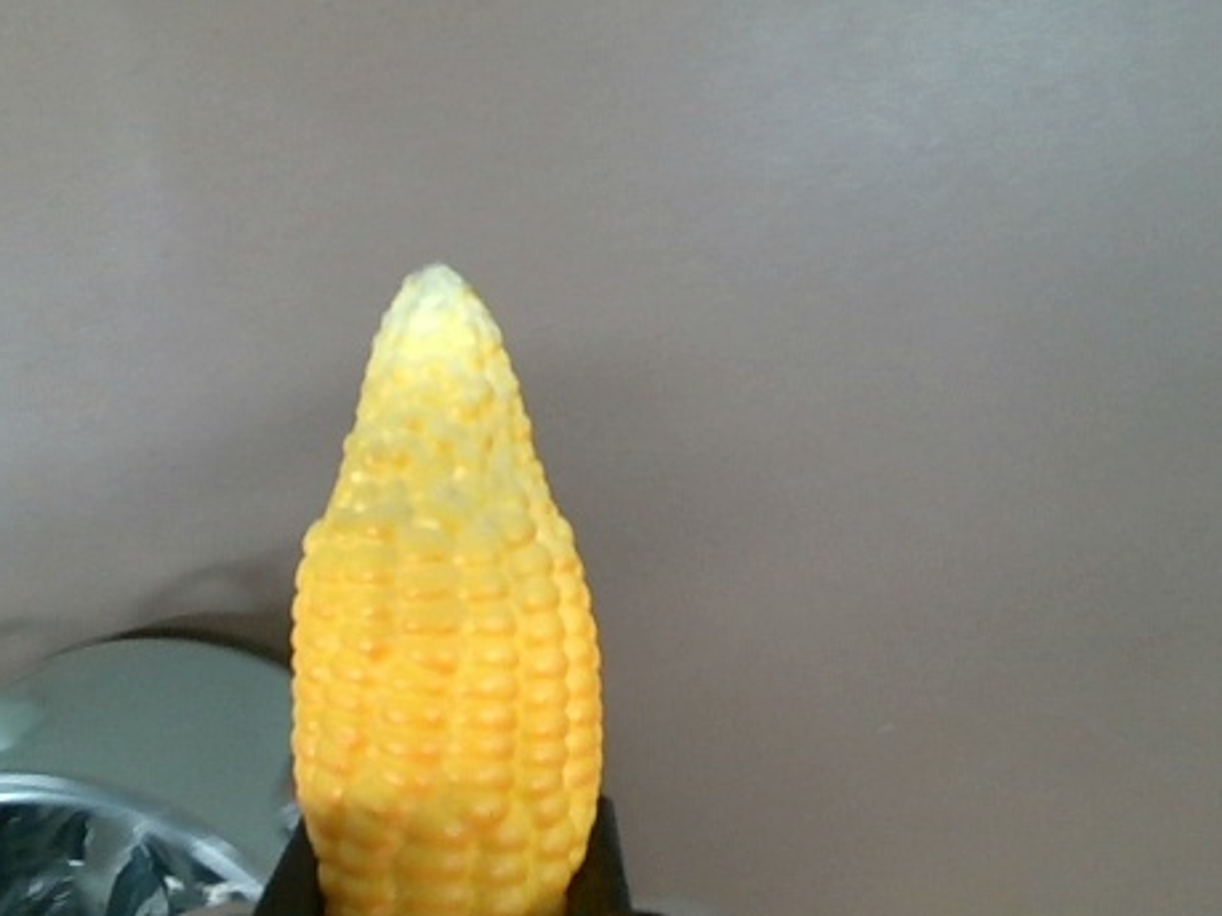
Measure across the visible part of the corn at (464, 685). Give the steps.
True size: about 4.0 cm
Edges: (294, 685), (597, 685)
Size in the image = 597 - 294 = 303 px
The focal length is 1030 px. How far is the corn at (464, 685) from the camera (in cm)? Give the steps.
Depth = focal length * true size / size in the image = 1030 * 4.0 / 303 = 13.6 cm
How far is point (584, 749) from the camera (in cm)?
13.4
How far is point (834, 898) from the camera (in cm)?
45.9
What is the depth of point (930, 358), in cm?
40.3
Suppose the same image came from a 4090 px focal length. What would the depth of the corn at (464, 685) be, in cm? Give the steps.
Depth = focal length * true size / size in the image = 4090 * 4.0 / 303 = 54.0 cm
